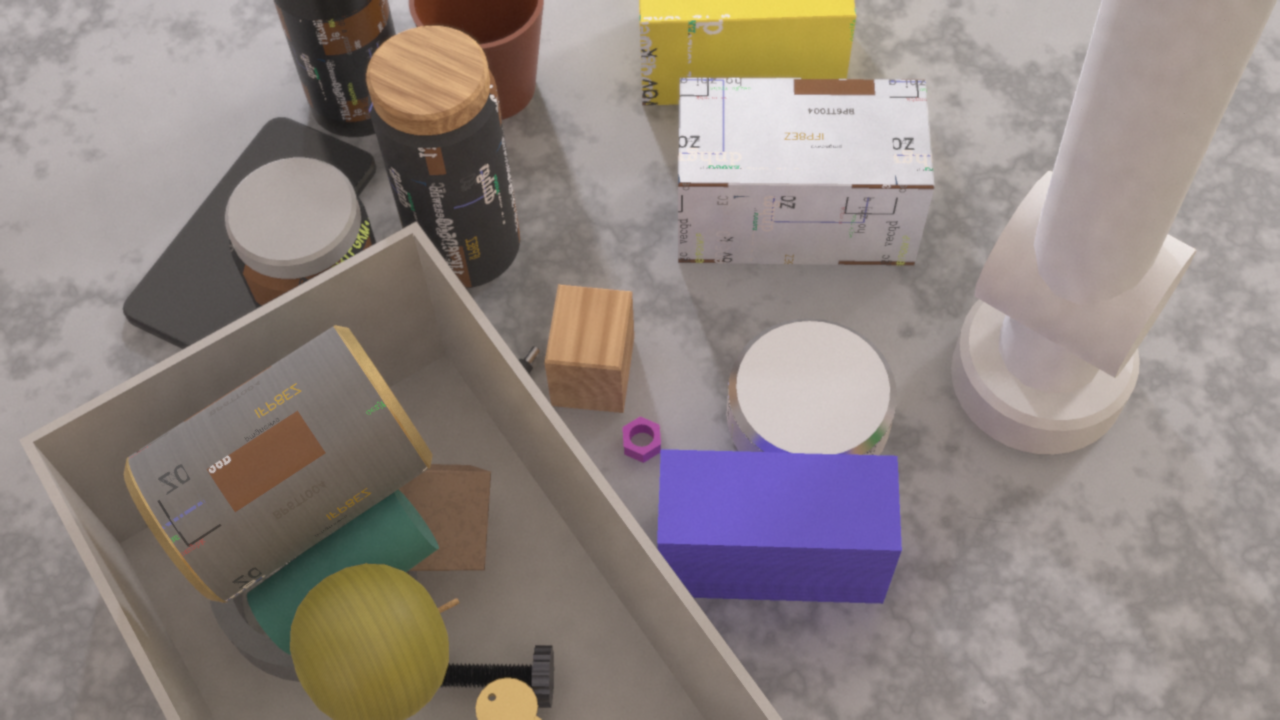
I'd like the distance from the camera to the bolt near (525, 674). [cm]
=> Approximately 69.9 centimeters.
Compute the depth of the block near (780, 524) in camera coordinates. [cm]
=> Approximately 68.1 centimeters.
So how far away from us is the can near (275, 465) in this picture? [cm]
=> Approximately 60.6 centimeters.
